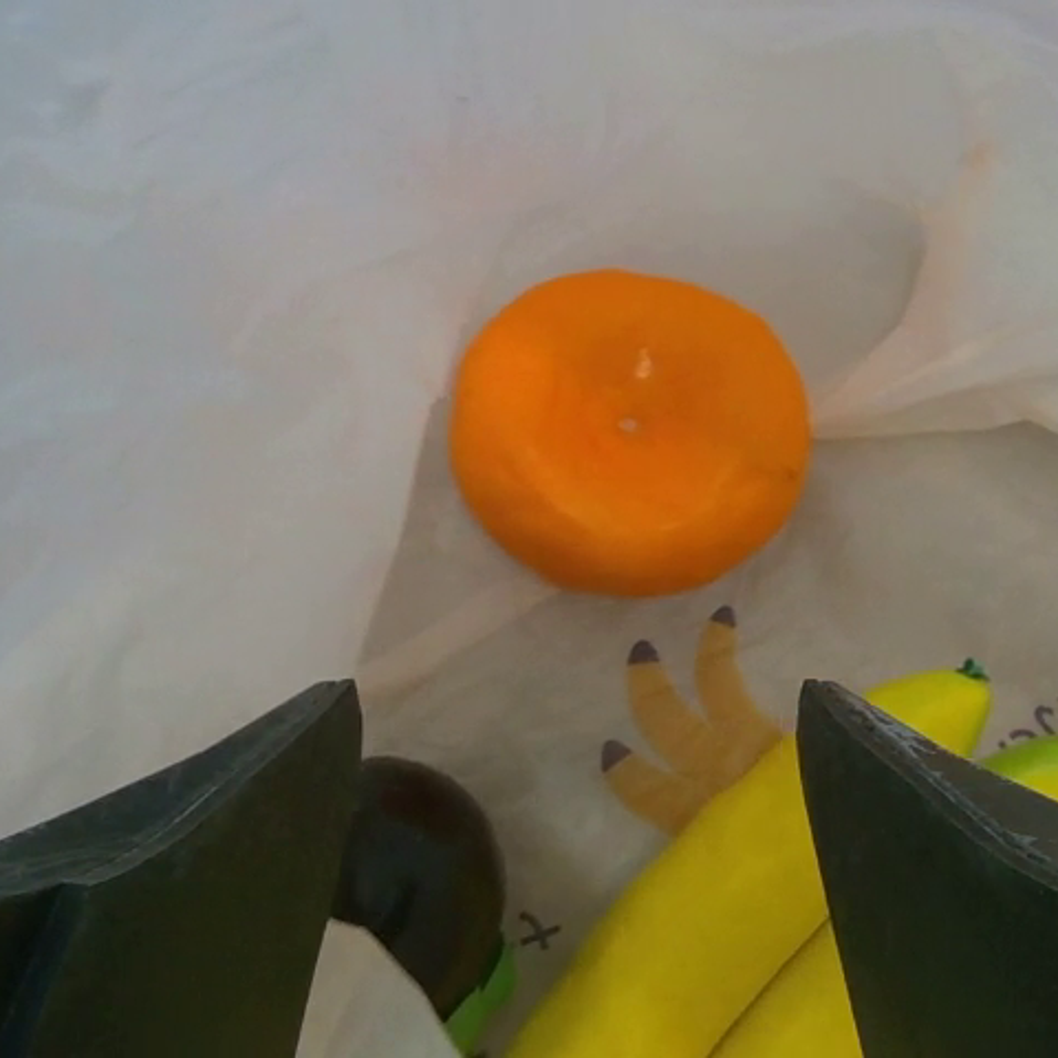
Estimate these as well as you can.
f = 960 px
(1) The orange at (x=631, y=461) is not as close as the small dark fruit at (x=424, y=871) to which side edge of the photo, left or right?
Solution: Left.
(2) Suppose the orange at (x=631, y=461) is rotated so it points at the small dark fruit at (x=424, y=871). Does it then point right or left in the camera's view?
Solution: Left.
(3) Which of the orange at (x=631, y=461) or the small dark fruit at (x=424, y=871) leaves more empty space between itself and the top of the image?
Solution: The small dark fruit.
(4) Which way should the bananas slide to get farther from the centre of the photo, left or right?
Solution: Right.
